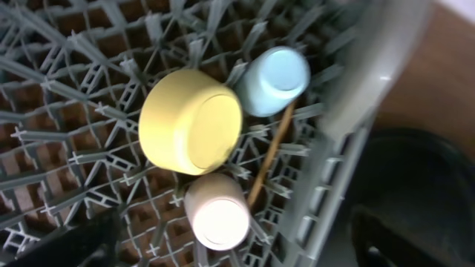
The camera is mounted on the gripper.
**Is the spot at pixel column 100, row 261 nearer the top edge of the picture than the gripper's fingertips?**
no

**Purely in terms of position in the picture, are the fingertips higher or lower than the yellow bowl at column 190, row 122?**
lower

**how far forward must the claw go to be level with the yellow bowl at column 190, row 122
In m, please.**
0.131 metres

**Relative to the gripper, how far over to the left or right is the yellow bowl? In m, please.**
left: 0.043 metres

